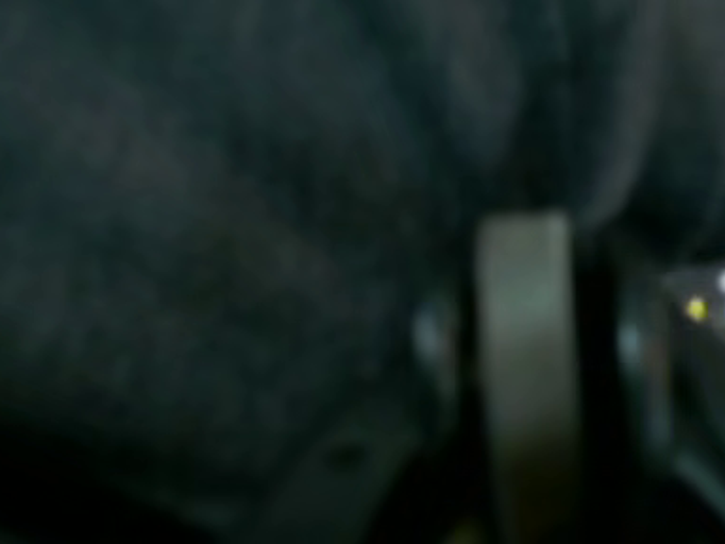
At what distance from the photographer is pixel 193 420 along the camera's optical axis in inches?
5.19

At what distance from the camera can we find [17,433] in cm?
13.2

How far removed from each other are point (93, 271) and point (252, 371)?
0.022m

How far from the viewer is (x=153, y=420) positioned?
132mm

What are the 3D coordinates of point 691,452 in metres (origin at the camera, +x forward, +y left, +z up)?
(0.083, -0.028, -0.015)

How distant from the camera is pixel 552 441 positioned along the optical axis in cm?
9.7

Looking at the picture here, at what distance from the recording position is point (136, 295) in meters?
0.133

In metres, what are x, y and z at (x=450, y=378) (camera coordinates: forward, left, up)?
(0.097, -0.008, -0.010)

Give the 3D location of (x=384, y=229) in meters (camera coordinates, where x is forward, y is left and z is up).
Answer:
(0.136, -0.003, 0.005)

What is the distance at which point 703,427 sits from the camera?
0.277 ft

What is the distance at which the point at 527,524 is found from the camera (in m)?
0.098

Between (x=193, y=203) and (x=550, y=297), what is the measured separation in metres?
0.054

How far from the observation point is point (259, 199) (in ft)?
0.449

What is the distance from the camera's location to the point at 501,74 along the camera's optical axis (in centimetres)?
13.5
